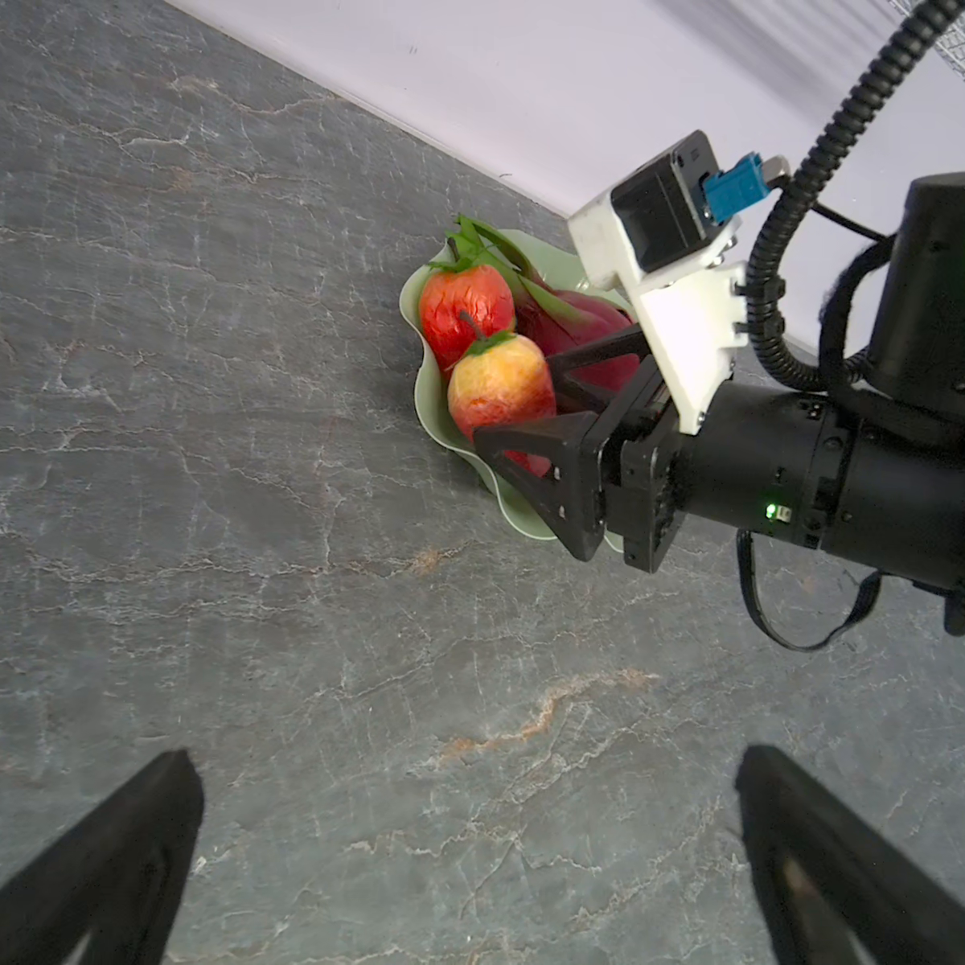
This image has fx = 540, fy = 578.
To reach the fruit bowl located at (428, 400), the hand has to go left.
Counting only the direction the gripper points, the fruit bowl located at (428, 400) is ahead of the jaw tips by 23.1 cm.
